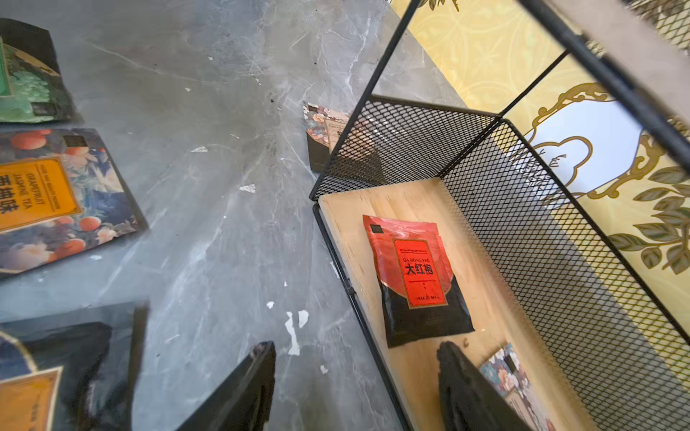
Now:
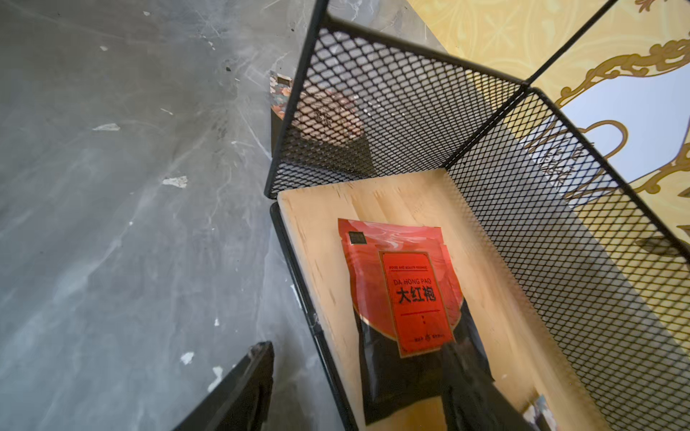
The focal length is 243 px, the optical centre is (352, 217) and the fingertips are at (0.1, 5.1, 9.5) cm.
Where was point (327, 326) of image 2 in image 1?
[359, 287]
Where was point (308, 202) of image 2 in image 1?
[341, 203]
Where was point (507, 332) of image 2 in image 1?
[486, 300]
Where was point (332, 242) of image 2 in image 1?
[359, 232]
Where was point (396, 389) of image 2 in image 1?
[407, 328]
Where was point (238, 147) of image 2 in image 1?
[285, 162]
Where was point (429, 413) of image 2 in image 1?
[429, 348]
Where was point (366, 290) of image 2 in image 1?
[384, 264]
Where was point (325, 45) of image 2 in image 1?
[367, 109]
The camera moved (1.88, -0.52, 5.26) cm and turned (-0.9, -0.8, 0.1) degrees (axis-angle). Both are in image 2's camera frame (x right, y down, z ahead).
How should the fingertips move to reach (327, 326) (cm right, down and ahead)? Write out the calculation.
In image 1: (359, 287)
Lens distortion: small
Corrected for the turn = (359, 287) rotated by (0.9, 0.8, -0.1) degrees = (362, 283)
Parallax in y = 283 − 326 = -43 px
Pixels from centre = 283 − 217 = 66 px
Depth = (focal length × move down − pixels from centre × move ahead) / parallax = (243 × (-0.52) − 66 × 5.26) / (-43) = (-126.36 − 347.16) / (-43) = -473.52 / (-43) = 11.0 cm
Right of the camera ≈ -1.1 cm
Down from the camera ≈ 4.6 cm
Offset = (right, down, depth) − fingertips = (-1.1, 4.6, 11.0) − (0.1, 5.1, 9.5) = (-1.2, -0.5, 1.5) cm
Between the fingers? no
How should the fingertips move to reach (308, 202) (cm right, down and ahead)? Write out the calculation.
In image 1: (341, 203)
Lens distortion: small
Corrected for the turn = (341, 203) rotated by (0.9, 0.8, -0.1) degrees = (344, 199)
Parallax in x = 344 − 308 = 36 px
Pixels from centre = 344 − 352 = -8 px
Depth = (focal length × move right − pixels from centre × move ahead) / parallax = (243 × 1.88 − (-8) × 5.26) / 36 = (456.84 − (-42.08)) / 36 = 498.92 / 36 = 13.9 cm
Right of the camera = (x − centre x) × depth / focal length = (308 − 352) × 13.9 / 243 = -2.5 cm
Down from the camera = (y − centre y) × depth / focal length = (202 − 217) × 13.9 / 243 = -0.9 cm
Offset = (right, down, depth) − fingertips = (-2.5, -0.9, 13.9) − (0.1, 5.1, 9.5) = (-2.6, -6.0, 4.4) cm
Between the fingers? no
